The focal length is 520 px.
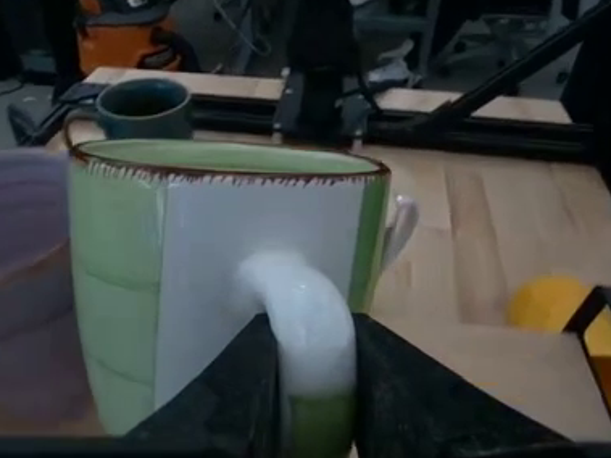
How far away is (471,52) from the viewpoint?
12.234ft

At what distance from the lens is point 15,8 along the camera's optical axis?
3.12 meters

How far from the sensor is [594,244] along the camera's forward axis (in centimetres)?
60.7

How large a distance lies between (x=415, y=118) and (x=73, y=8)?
10.377ft

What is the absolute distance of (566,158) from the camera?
756 millimetres

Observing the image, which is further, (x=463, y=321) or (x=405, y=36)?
(x=405, y=36)

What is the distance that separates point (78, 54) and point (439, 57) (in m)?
2.38

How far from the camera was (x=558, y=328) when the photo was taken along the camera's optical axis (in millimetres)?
401

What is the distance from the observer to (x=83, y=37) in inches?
121.79

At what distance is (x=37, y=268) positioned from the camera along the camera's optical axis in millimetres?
161

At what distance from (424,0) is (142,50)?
6.203 feet

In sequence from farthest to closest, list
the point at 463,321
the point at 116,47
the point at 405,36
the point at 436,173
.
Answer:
the point at 405,36, the point at 116,47, the point at 436,173, the point at 463,321

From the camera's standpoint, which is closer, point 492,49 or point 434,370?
point 434,370

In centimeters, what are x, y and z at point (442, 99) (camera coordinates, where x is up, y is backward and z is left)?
(21.3, -88.8, -22.4)

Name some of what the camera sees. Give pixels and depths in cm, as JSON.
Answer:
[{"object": "green mug", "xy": [218, 294], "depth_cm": 10.6}]

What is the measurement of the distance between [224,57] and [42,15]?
3.733 feet

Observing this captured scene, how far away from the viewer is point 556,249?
59.8 cm

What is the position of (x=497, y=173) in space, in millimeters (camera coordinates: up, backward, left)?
(74, -722, -256)
